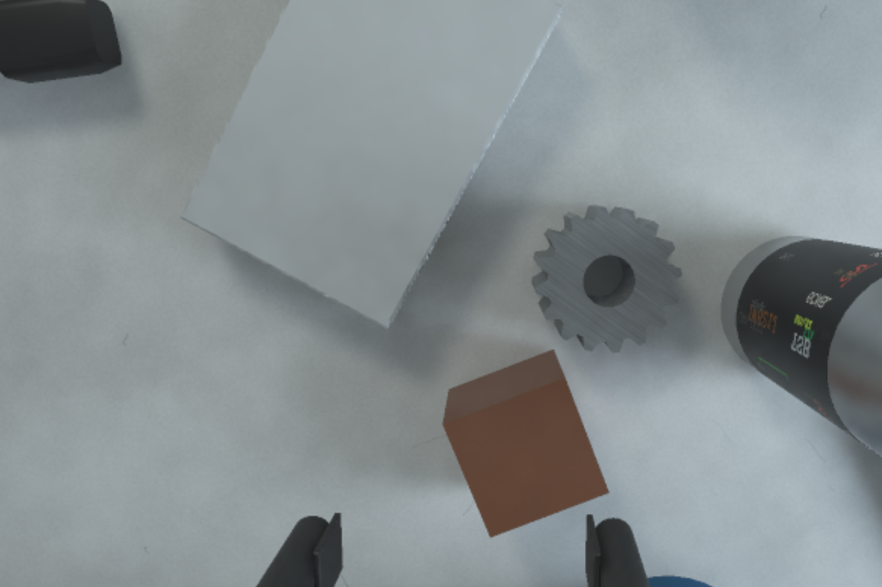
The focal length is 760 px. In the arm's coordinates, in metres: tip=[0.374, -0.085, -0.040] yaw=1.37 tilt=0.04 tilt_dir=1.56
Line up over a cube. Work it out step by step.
Cube: at (522, 444)
Spot straight below the gripper: (470, 439)
Offset right in the picture: about 0.015 m
Offset up in the picture: about -0.001 m
Picture right, in the arm's axes = (cos(yaw), sin(yaw)) = (cos(1.37), sin(1.37)) = (0.199, 0.980)
Picture up, in the arm's axes = (-sin(yaw), cos(yaw)) = (-0.980, 0.199)
Move = offset right * picture right + offset up * picture up = 0.015 * (0.199, 0.980) + (-0.001) * (-0.980, 0.199) = (0.004, 0.015) m
Target = tip + move = (0.374, -0.085) + (0.004, 0.015) = (0.378, -0.070) m
Distance to move = sqrt(0.004^2 + 0.015^2) = 0.016 m
Lined up to begin with (within 0.02 m)? 0.016 < 0.02, so yes
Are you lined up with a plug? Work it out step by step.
Plug: at (21, 40)
Spot straight below the gripper: (470, 439)
Offset right in the picture: about -0.115 m
Offset up in the picture: about 0.103 m
Picture right, in the arm's axes = (cos(yaw), sin(yaw)) = (cos(1.37), sin(1.37)) = (0.199, 0.980)
Picture up, in the arm's axes = (-sin(yaw), cos(yaw)) = (-0.980, 0.199)
Move = offset right * picture right + offset up * picture up = -0.115 * (0.199, 0.980) + 0.103 * (-0.980, 0.199) = (-0.124, -0.092) m
Target = tip + move = (0.374, -0.085) + (-0.124, -0.092) = (0.250, -0.177) m
Distance to move = sqrt((-0.124)^2 + (-0.092)^2) = 0.154 m
Lined up (within 0.02 m)? 0.154 >= 0.02, so no
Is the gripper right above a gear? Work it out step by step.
Gear: at (631, 291)
Spot straight below the gripper: (470, 439)
Offset right in the picture: about 0.045 m
Offset up in the picture: about 0.038 m
Picture right, in the arm's axes = (cos(yaw), sin(yaw)) = (cos(1.37), sin(1.37)) = (0.199, 0.980)
Picture up, in the arm's axes = (-sin(yaw), cos(yaw)) = (-0.980, 0.199)
Move = offset right * picture right + offset up * picture up = 0.045 * (0.199, 0.980) + 0.038 * (-0.980, 0.199) = (-0.028, 0.052) m
Target = tip + move = (0.374, -0.085) + (-0.028, 0.052) = (0.346, -0.033) m
Distance to move = sqrt((-0.028)^2 + 0.052^2) = 0.059 m
Lined up (within 0.02 m)? 0.059 >= 0.02, so no
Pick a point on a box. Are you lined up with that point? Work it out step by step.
Box: at (369, 120)
Spot straight below the gripper: (470, 439)
Offset right in the picture: about -0.026 m
Offset up in the picture: about 0.083 m
Picture right, in the arm's axes = (cos(yaw), sin(yaw)) = (cos(1.37), sin(1.37)) = (0.199, 0.980)
Picture up, in the arm's axes = (-sin(yaw), cos(yaw)) = (-0.980, 0.199)
Move = offset right * picture right + offset up * picture up = -0.026 * (0.199, 0.980) + 0.083 * (-0.980, 0.199) = (-0.087, -0.009) m
Target = tip + move = (0.374, -0.085) + (-0.087, -0.009) = (0.287, -0.094) m
Distance to move = sqrt((-0.087)^2 + (-0.009)^2) = 0.087 m
Lined up (within 0.02 m)? 0.087 >= 0.02, so no
